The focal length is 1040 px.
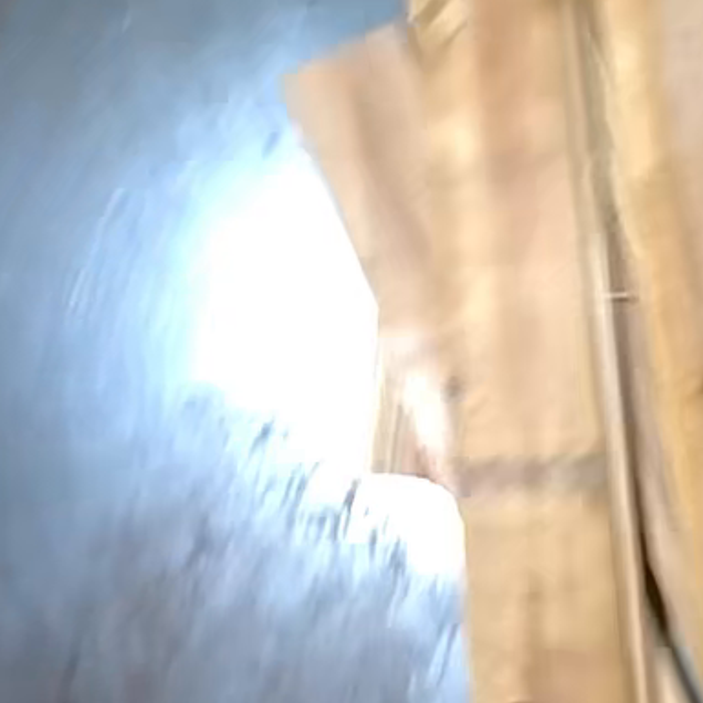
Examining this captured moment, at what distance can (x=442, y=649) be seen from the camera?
595mm

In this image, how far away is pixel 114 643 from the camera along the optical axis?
644 millimetres

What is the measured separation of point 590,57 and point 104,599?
423 mm

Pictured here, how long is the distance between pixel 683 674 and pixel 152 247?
0.403m

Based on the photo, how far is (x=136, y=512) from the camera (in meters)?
0.653

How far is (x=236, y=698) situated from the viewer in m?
0.618

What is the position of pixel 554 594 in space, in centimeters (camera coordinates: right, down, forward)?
(10.2, 12.2, 51.1)

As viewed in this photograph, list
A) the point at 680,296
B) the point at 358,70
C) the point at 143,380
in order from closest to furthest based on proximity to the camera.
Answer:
the point at 680,296
the point at 358,70
the point at 143,380

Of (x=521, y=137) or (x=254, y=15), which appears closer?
(x=521, y=137)

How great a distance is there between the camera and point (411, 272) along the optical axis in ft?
1.938

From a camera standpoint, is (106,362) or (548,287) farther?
(106,362)

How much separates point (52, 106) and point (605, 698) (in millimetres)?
490

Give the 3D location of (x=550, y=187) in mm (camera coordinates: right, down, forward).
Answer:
(103, -84, 527)

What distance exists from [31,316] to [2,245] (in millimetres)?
51

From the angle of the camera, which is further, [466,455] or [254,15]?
[254,15]

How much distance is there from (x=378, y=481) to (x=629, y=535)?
0.158m

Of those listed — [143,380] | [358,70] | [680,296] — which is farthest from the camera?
[143,380]

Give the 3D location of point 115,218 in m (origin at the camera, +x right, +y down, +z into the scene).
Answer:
(-0.143, -0.082, 0.673)

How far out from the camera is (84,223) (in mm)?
678

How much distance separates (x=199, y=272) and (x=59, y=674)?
10.03 inches

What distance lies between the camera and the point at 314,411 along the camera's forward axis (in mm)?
629

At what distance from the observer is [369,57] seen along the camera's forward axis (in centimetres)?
59.8

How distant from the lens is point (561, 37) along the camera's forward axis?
530 mm
